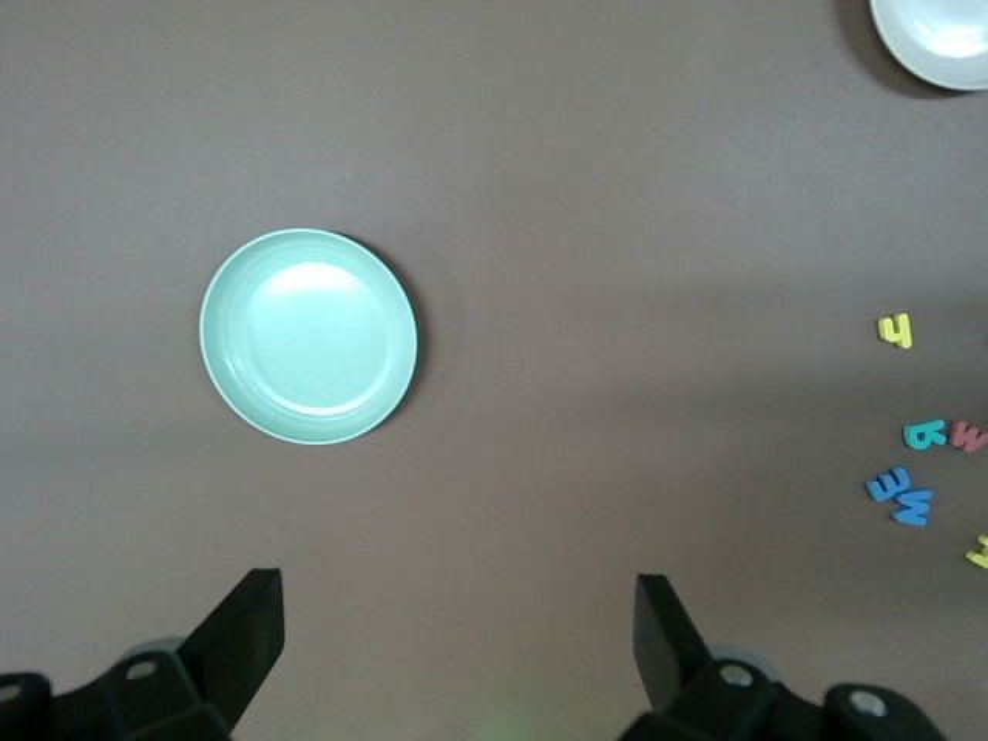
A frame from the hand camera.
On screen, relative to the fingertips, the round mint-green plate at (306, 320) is higher.
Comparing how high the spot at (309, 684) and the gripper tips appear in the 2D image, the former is lower.
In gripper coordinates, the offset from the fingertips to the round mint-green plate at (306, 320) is 6.7in left, 3.2in up and 16.0in forward.
